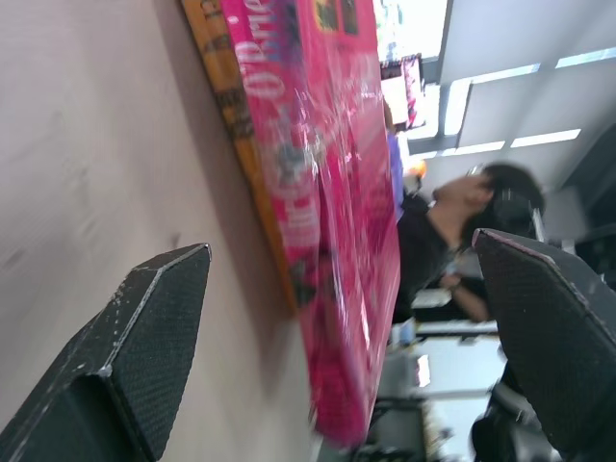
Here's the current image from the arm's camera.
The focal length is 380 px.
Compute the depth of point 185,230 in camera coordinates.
about 13.7 centimetres

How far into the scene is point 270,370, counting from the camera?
about 19.6 centimetres

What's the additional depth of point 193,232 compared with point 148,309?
about 7.6 centimetres

